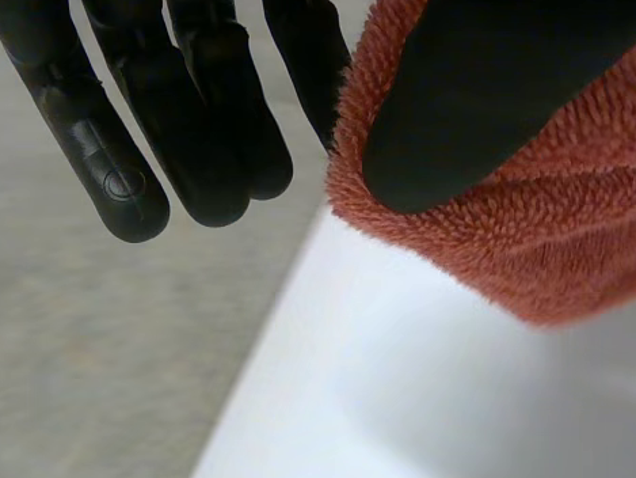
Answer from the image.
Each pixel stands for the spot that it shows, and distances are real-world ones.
point (114, 450) distance from point (45, 228) ... 22.7 centimetres.
point (14, 254) distance to camera ... 47.2 centimetres.
camera depth of point (29, 6) ... 10.9 centimetres.
measured distance point (395, 431) to point (87, 465) ... 34.6 centimetres.
Distance (point (14, 254), point (201, 425)) ... 25.2 centimetres.
point (395, 431) or point (114, 450) farther away ... Point (114, 450).
point (45, 228) z distance from camera ... 48.2 centimetres.
